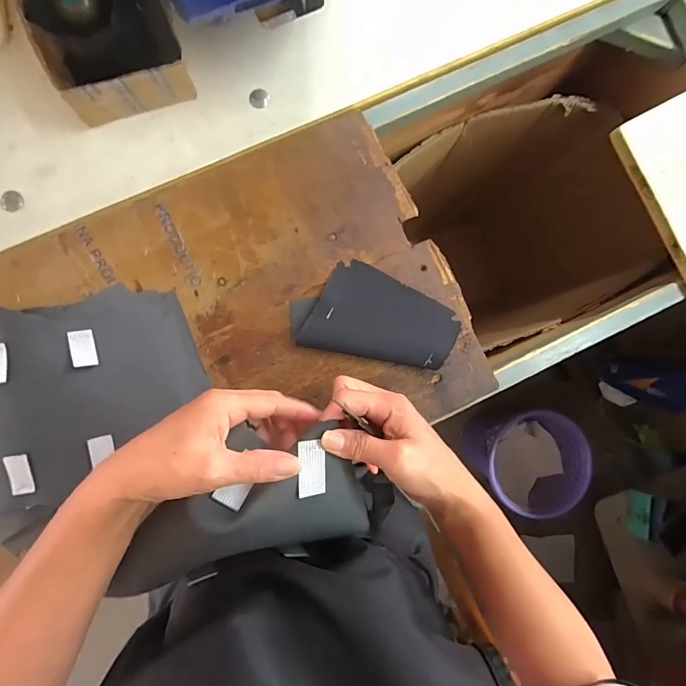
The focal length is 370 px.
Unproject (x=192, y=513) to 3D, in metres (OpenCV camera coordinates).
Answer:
(-0.093, 0.106, 0.234)

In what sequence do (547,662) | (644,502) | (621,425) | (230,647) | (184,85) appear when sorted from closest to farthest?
(230,647) < (547,662) < (184,85) < (644,502) < (621,425)

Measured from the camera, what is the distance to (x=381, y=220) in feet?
1.551

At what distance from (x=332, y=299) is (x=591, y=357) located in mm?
1098

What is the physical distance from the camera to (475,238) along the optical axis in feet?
3.605

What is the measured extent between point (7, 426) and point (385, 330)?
1.271 feet

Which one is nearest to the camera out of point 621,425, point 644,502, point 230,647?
point 230,647

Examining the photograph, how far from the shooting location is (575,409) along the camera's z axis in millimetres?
1339

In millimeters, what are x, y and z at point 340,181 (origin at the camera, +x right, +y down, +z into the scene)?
(-3, -203, 470)

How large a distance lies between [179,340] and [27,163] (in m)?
0.276

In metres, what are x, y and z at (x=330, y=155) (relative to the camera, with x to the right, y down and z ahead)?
(-0.015, -0.236, 0.469)

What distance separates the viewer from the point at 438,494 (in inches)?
9.97

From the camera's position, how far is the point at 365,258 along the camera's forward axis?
47.1cm

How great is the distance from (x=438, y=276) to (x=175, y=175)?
1.138 ft

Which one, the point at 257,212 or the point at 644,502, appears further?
the point at 644,502

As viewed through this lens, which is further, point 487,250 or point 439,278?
point 487,250

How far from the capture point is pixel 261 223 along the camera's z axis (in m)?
0.458

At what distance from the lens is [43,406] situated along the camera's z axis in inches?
13.61

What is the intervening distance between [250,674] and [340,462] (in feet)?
0.395

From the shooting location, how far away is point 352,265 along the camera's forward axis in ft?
1.532

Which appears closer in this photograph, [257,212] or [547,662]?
[547,662]

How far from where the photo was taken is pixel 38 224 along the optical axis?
0.451 m

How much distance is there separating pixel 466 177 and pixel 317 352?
0.829 meters
